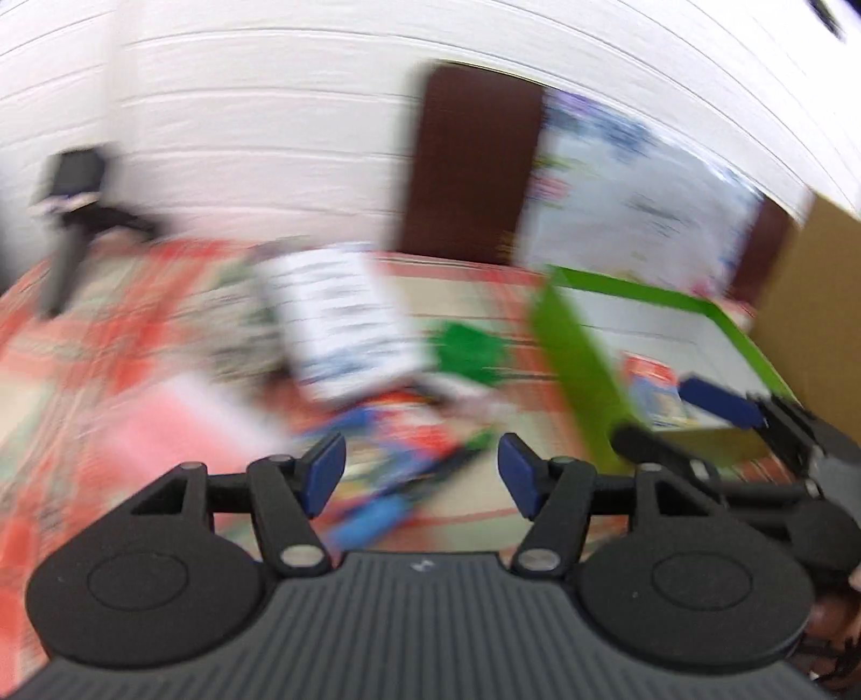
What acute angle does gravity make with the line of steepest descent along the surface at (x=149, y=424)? ~89°
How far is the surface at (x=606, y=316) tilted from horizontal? ~79°
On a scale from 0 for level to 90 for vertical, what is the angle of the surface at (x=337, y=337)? ~24°
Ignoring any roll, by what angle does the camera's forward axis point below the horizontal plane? ~38°
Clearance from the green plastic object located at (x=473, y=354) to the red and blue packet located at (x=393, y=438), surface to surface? ~31 millimetres
